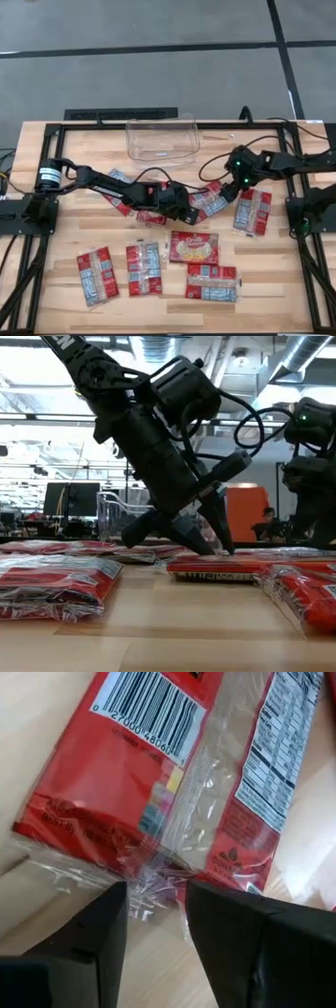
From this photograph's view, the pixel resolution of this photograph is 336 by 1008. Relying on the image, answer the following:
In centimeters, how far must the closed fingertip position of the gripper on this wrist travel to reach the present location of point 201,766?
4.9

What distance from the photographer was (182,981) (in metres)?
0.109

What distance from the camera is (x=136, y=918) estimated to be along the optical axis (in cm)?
9.9

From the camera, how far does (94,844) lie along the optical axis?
9.0 centimetres

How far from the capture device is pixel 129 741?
0.311 feet

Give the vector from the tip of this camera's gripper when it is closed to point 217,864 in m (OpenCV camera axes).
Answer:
(0.023, -0.011, 0.004)

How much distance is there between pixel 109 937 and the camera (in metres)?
0.071

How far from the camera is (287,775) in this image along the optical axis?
138 millimetres

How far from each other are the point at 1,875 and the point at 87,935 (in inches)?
1.24

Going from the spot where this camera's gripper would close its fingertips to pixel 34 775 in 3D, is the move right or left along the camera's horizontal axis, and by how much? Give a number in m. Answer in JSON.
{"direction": "left", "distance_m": 0.033}

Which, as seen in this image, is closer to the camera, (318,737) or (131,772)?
(131,772)

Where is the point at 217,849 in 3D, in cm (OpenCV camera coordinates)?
(1.8, 0.4, 11.4)

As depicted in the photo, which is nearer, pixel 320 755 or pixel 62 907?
pixel 62 907

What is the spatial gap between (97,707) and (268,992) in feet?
0.283

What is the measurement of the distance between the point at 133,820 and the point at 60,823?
2.3 centimetres

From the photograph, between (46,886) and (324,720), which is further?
(324,720)

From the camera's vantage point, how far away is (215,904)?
8.5 cm

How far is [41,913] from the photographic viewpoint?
0.274 feet

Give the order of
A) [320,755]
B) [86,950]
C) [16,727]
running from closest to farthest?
[86,950]
[16,727]
[320,755]

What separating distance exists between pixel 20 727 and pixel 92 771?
2.4 cm

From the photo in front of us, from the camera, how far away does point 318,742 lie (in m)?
0.167

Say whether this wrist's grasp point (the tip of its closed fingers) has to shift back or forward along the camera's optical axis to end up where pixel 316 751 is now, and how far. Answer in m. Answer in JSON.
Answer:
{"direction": "forward", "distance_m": 0.056}

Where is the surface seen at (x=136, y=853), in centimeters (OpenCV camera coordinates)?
(-1.0, 0.4, 9.7)

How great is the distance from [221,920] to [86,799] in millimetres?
50

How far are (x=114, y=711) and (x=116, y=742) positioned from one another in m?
0.010

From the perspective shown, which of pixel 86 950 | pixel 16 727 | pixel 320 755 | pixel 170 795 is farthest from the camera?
pixel 320 755

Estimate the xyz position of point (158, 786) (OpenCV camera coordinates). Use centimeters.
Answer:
(-0.4, -1.8, 10.0)
